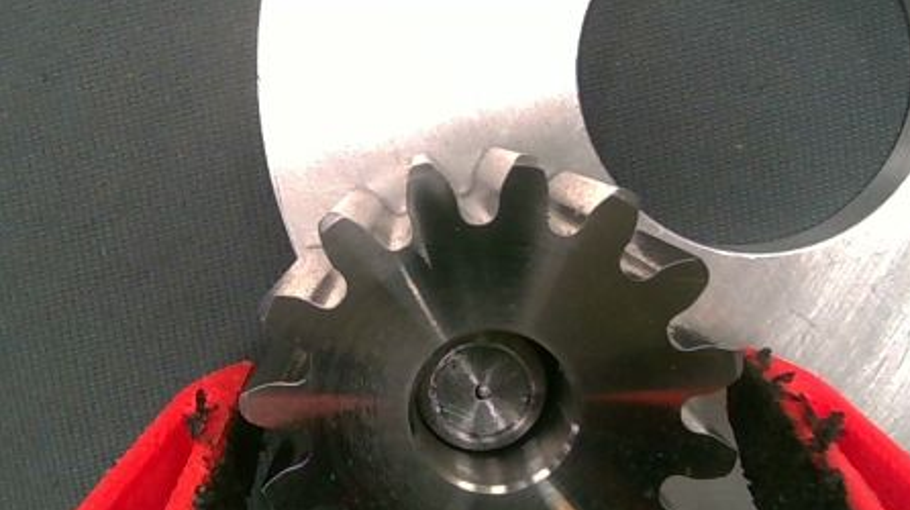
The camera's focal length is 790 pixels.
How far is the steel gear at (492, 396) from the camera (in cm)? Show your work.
Actual size: about 4.5 cm
Endpoints: (283, 279), (660, 491)
Size in pixels = sqrt((660 - 283)^2 + (491 - 279)^2) = 433 px
Depth = focal length * actual size / size in pixels = 790 * 4.5 / 433 = 8.2 cm
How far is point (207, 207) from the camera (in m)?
0.112
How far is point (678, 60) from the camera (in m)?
0.110
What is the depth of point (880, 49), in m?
0.111
